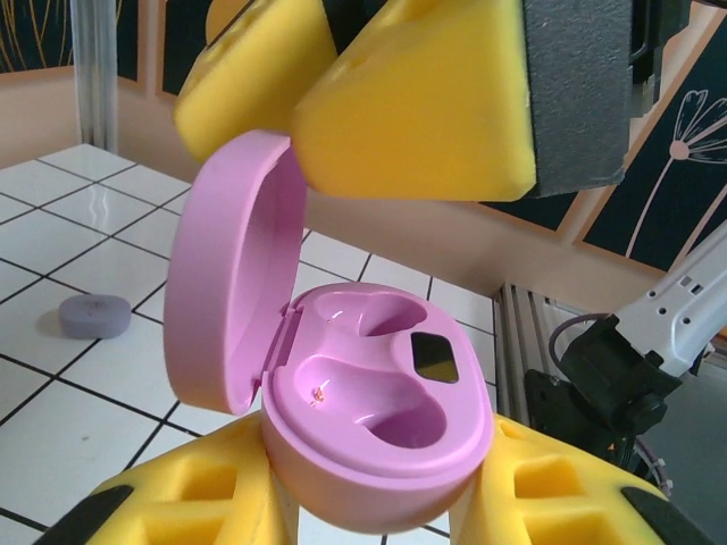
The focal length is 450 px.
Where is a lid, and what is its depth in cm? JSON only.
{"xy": [235, 254], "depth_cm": 6.2}
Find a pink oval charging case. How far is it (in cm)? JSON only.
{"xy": [377, 414], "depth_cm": 7.7}
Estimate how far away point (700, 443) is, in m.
0.551
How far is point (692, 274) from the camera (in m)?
0.367
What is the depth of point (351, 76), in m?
0.069
